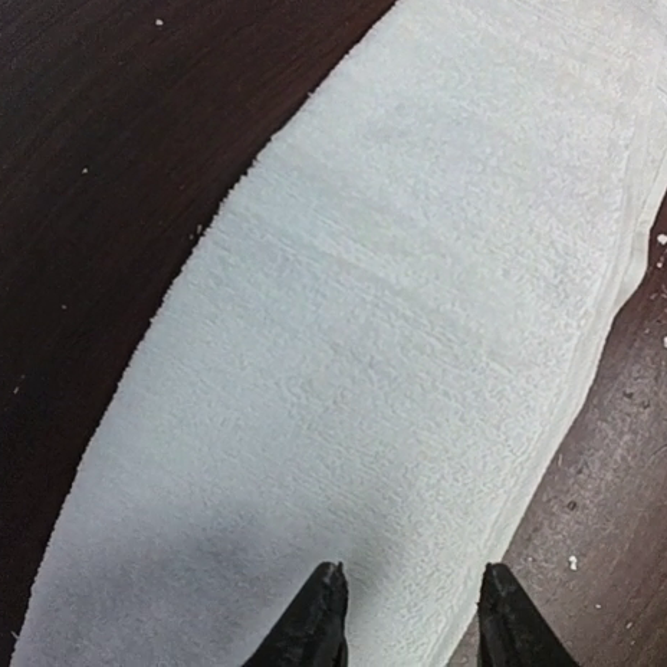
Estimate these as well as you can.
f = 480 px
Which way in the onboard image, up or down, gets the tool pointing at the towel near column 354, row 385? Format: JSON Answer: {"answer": "up"}
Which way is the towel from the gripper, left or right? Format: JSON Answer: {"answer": "left"}
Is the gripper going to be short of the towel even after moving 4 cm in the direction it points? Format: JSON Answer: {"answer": true}
